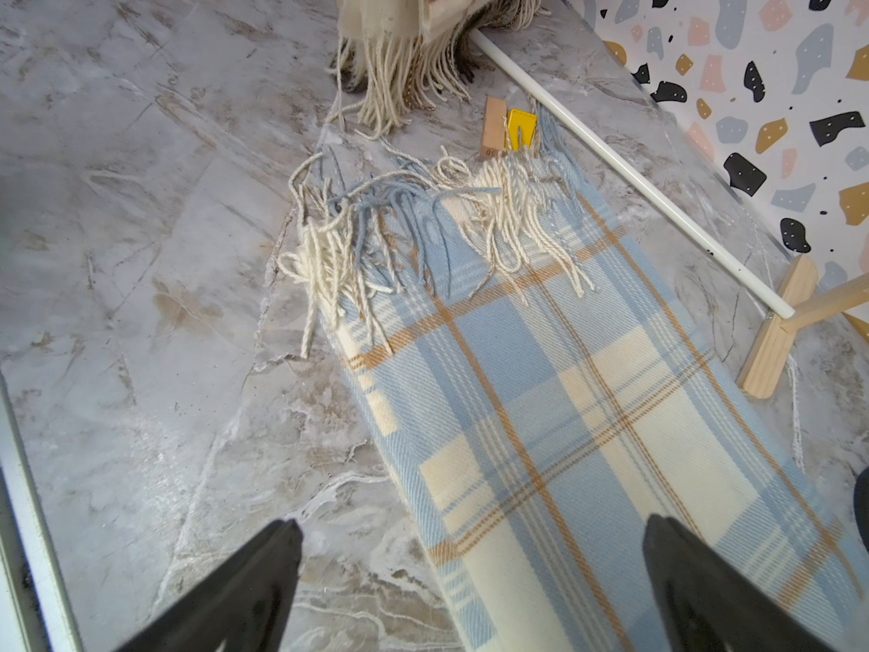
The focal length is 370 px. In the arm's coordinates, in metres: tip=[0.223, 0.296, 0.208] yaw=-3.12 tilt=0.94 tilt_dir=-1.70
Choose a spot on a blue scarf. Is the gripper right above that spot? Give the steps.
Blue scarf: at (556, 426)
Spot straight below the gripper: (423, 527)
Offset right in the picture ~ 0.102 m
Offset up in the picture ~ 0.069 m
Picture right, in the arm's axes = (cos(yaw), sin(yaw)) = (cos(-3.12), sin(-3.12)) = (-1.000, -0.022)
Picture up, in the arm's axes = (-sin(yaw), cos(yaw)) = (0.022, -1.000)
Move = offset right * picture right + offset up * picture up = 0.102 * (-1.000, -0.022) + 0.069 * (0.022, -1.000) = (-0.100, -0.071) m
New position = tip + move = (0.223, 0.296) + (-0.100, -0.071) = (0.123, 0.225) m
Length of the move = sqrt((-0.100)**2 + (-0.071)**2) = 0.123 m
Lined up (within 0.02 m)? 0.123 >= 0.02, so no
